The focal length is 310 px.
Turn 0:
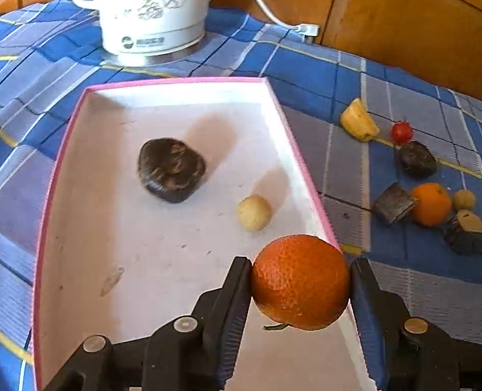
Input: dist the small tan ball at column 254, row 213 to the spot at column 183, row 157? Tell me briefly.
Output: Best guess: 6.6cm.
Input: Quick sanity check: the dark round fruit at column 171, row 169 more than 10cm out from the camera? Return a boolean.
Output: True
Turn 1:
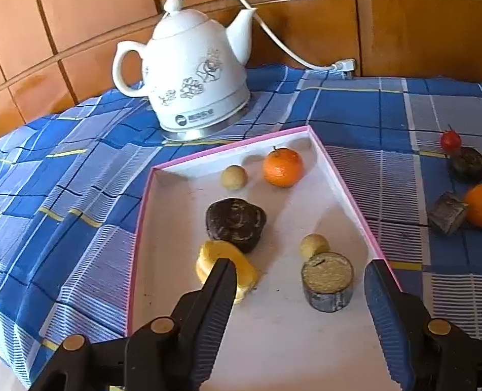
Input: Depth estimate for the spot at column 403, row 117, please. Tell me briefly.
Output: Roughly 35.8cm from the viewpoint.
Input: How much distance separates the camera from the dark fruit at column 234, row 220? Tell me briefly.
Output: About 25.6cm.
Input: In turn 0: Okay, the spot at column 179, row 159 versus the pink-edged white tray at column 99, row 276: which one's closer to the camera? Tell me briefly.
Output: The pink-edged white tray at column 99, row 276.
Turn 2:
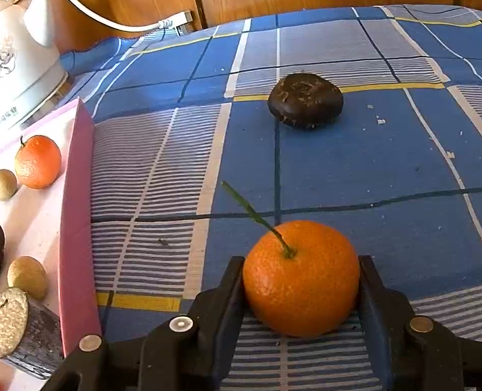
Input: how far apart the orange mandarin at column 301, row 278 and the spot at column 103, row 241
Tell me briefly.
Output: I'd say 11.3cm.
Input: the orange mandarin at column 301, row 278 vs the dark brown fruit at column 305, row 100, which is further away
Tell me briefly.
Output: Probably the dark brown fruit.
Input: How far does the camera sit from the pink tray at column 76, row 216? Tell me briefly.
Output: It's roughly 14.6cm from the lens.
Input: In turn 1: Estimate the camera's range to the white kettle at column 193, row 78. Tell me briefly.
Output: Somewhere near 38.1cm.
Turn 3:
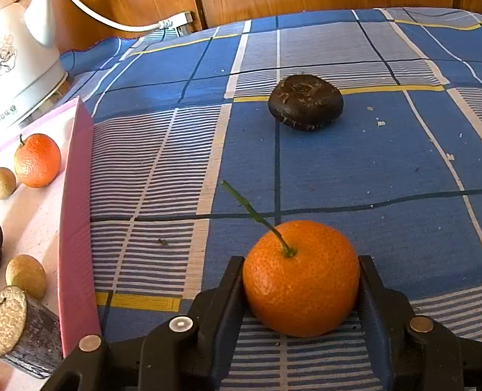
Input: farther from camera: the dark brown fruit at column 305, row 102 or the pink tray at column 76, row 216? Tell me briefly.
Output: The dark brown fruit is the farther one.
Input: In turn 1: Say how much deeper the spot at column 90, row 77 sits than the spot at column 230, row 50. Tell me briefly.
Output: It's 31.3cm farther away.
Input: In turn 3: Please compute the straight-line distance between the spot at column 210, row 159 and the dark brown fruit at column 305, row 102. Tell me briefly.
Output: Best guess: 6.6cm.
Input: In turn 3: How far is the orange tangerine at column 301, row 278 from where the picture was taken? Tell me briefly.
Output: 9.1cm.
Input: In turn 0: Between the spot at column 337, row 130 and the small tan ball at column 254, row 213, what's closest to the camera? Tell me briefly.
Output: It looks like the small tan ball at column 254, row 213 is nearer.
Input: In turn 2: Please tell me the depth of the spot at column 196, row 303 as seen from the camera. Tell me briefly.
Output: The camera is 9.1cm from the spot at column 196, row 303.
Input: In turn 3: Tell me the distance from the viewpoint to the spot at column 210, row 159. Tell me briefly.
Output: I'd say 18.5cm.
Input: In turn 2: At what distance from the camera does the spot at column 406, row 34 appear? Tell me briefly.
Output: Depth: 25.8cm.
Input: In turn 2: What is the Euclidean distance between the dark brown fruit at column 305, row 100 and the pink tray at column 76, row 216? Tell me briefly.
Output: About 14.2cm apart.
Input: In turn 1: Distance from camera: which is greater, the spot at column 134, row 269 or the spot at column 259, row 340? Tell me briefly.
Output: The spot at column 134, row 269 is more distant.
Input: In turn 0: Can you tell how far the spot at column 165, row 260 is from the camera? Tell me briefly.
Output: It's roughly 20.1cm from the lens.
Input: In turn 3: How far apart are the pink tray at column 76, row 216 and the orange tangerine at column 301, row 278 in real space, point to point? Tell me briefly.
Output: Close to 11.7cm.
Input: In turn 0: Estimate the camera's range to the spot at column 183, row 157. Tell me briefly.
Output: 22.4cm, roughly.
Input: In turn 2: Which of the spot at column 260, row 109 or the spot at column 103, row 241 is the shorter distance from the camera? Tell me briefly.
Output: The spot at column 103, row 241 is nearer.
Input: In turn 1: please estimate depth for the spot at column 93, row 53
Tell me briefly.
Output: Its depth is about 65.0cm.
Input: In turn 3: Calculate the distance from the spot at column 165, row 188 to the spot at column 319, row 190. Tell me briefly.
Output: That's roughly 8.6cm.
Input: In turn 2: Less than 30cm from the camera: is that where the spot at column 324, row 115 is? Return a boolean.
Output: True
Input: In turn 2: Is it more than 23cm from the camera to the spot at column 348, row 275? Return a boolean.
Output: False
